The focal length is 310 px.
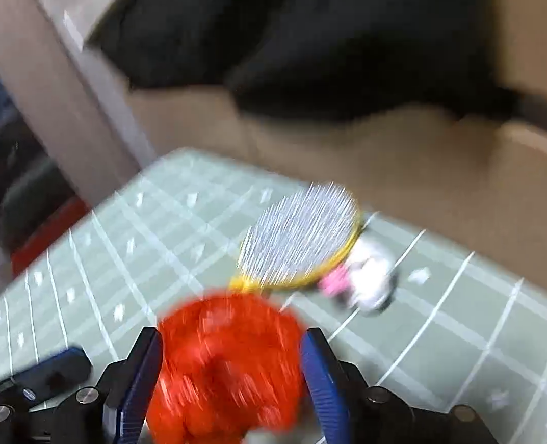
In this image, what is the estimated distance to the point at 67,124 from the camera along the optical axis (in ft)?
2.095

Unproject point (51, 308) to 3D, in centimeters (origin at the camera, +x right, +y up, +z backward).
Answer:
(-26.8, -10.1, -30.1)

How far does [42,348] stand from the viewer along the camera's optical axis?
0.836 feet

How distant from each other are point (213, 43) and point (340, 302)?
0.260 meters

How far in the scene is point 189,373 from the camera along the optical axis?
0.150 metres

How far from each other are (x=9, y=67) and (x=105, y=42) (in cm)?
31.1

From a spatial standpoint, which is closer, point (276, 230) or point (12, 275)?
point (276, 230)

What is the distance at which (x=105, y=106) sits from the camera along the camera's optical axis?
0.673 metres

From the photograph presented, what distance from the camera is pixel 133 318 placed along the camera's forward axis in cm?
25.9

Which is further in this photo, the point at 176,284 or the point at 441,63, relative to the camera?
the point at 176,284

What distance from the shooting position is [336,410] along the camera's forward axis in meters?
0.072

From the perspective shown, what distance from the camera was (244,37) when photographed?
0.802ft

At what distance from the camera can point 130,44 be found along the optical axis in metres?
0.410

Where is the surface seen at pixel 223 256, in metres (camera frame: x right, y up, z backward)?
(-0.047, -0.032, -0.290)

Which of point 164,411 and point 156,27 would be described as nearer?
point 164,411

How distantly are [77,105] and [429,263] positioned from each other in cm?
79.4

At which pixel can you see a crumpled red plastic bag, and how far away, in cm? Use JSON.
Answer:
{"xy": [226, 376], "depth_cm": 15.2}

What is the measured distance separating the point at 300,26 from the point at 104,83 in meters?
0.669
